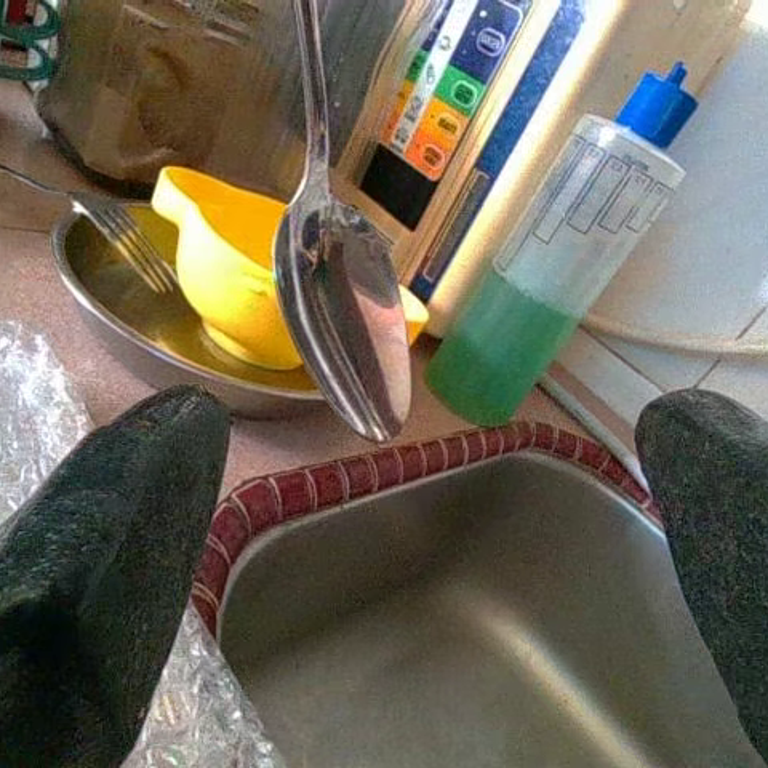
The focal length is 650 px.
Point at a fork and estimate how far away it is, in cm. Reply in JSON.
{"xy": [101, 208], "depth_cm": 30.4}
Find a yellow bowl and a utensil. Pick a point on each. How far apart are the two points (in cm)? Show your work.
Yellow bowl: at (247, 332), depth ≈ 28.4 cm
Utensil: at (138, 311), depth ≈ 29.2 cm
Gap in the image plane ≈ 5.2 cm
Depth gap = 29.2 - 28.4 = 0.8 cm
Total distance = sqrt(gap in the image plane^2 + depth gap^2) = sqrt(5.2^2 + 0.8^2) = 5.3 cm
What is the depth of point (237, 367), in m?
0.295
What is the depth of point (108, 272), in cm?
29.9
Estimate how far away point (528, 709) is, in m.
0.404
